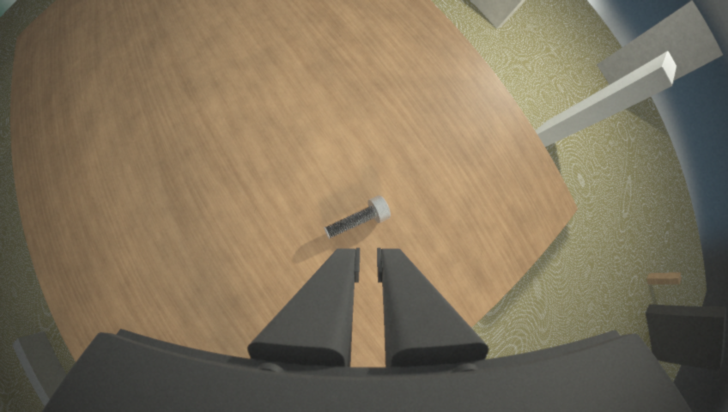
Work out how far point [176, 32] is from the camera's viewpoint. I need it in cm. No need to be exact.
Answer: 43 cm
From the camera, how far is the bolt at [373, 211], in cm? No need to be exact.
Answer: 42 cm
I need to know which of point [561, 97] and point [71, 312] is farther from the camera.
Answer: point [561, 97]
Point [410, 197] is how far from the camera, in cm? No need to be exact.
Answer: 46 cm
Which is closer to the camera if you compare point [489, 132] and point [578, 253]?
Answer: point [489, 132]
